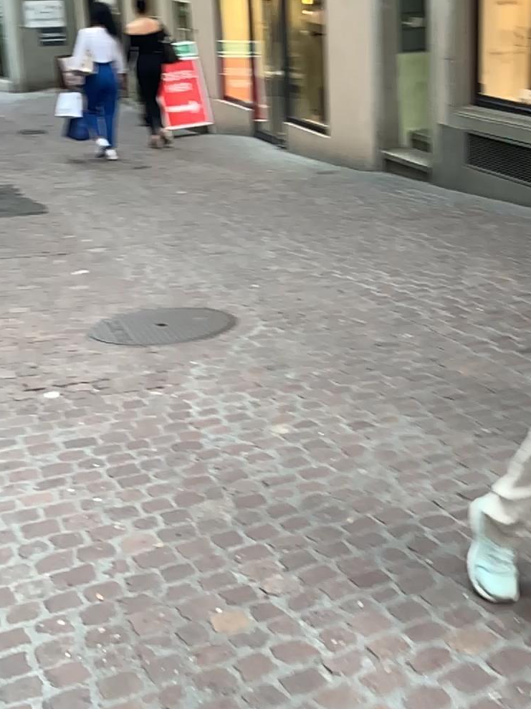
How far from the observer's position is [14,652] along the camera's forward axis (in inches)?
107

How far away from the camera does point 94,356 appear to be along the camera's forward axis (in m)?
4.92

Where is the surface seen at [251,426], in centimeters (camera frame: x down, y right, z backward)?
(25, -5, -405)

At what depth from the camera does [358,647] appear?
8.67 feet

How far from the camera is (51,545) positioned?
324cm

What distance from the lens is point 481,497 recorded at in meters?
2.98

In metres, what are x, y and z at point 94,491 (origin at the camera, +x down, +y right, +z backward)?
(0.42, -0.52, -3.59)

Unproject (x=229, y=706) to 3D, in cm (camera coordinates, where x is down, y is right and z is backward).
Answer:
(74, -7, -247)

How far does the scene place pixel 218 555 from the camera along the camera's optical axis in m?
3.13

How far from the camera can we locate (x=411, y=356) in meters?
4.69

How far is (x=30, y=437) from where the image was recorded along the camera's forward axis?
407cm

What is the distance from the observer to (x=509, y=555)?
2.88 metres
